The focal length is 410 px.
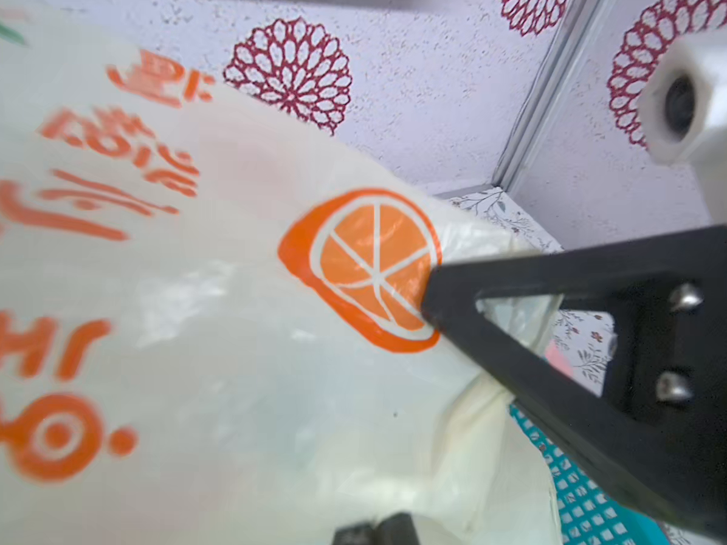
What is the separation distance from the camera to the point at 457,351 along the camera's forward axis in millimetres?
115

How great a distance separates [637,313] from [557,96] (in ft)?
2.321

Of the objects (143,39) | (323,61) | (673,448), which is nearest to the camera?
(673,448)

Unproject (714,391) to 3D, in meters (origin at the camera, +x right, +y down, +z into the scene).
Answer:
(0.073, 0.023, 0.082)

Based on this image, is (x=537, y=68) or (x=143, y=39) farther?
(x=537, y=68)

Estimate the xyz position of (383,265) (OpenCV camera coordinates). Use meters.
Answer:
(0.006, -0.002, 0.123)

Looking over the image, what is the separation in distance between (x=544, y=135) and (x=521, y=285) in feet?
2.396

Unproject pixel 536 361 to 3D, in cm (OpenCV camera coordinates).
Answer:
(4.2, 2.0, 9.8)

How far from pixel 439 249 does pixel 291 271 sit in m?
0.047

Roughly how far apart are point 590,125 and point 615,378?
2.303ft

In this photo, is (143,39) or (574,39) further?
(574,39)

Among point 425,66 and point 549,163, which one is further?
point 549,163

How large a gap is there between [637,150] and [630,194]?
65mm

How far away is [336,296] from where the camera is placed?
0.114 meters

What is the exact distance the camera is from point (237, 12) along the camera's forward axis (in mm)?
412

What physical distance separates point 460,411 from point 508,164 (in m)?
0.742

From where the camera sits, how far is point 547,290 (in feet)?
0.338

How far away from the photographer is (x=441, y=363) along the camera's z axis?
112 mm

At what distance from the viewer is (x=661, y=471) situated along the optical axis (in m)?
0.081

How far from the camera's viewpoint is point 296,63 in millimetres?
474

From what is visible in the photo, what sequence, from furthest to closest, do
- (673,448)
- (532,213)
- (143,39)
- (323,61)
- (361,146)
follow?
(532,213) > (361,146) > (323,61) > (143,39) > (673,448)

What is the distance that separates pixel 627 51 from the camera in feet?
1.963

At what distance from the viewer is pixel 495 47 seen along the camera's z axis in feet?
1.924
